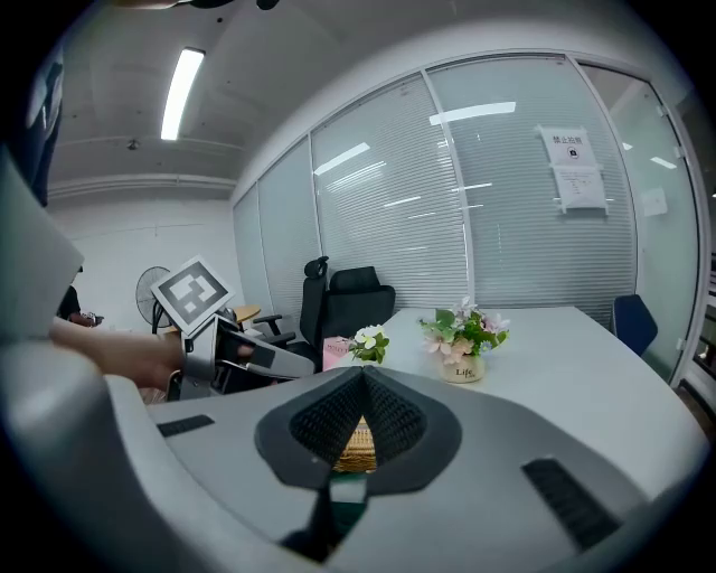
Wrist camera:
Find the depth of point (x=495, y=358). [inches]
Estimated at 16.1 inches.
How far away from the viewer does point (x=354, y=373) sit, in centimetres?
The camera is 9.6 centimetres from point (x=354, y=373).
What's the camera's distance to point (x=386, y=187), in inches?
Point (x=386, y=187) sits about 39.8 inches away.
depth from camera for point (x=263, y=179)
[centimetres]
178.8 centimetres or so.
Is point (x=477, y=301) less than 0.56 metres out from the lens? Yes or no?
no
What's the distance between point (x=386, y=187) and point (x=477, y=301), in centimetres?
Approximately 89.7 centimetres.
